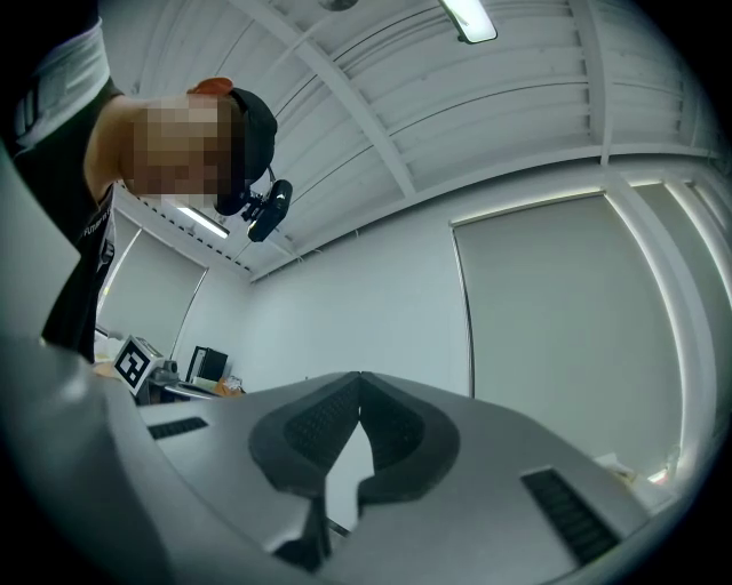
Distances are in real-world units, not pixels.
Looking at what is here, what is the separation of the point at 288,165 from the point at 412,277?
5.196 ft

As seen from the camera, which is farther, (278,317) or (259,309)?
(259,309)

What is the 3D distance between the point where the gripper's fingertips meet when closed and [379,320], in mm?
1163

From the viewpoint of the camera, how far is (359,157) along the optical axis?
1.286m

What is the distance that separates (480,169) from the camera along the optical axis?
1.044m

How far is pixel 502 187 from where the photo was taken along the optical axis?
1.094 meters

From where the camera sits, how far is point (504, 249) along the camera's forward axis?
1.060 meters

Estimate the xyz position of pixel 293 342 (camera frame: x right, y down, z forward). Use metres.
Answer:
(-0.772, 0.555, 1.728)

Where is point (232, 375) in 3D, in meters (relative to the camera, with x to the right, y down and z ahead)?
(-2.270, 1.455, 2.348)

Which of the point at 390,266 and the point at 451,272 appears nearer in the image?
the point at 451,272

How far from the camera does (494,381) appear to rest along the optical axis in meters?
0.791

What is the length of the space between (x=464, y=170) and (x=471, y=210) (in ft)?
1.129

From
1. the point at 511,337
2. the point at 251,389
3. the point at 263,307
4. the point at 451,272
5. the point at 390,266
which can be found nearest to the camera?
the point at 511,337

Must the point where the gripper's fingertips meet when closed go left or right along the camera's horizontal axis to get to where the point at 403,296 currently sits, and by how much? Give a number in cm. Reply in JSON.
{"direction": "right", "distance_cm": 27.8}

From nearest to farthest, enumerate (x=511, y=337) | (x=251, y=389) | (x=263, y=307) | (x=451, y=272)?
(x=511, y=337) → (x=451, y=272) → (x=251, y=389) → (x=263, y=307)

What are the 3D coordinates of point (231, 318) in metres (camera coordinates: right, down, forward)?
(-2.647, 0.550, 2.895)

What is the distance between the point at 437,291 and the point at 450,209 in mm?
788

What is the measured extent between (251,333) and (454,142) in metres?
3.534

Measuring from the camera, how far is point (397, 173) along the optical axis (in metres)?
1.235

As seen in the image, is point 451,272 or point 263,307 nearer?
point 451,272

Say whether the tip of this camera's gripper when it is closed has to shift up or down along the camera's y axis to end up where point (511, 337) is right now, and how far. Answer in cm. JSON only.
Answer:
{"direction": "down", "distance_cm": 23.0}

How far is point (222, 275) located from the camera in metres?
2.953

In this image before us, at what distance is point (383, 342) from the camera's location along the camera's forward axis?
1150 millimetres

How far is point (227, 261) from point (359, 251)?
3112 millimetres

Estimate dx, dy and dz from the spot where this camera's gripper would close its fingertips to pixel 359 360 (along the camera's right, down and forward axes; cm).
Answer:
(-3.5, 45.2, 108.3)

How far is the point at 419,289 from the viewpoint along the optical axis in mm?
1179

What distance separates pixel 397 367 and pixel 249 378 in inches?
84.66
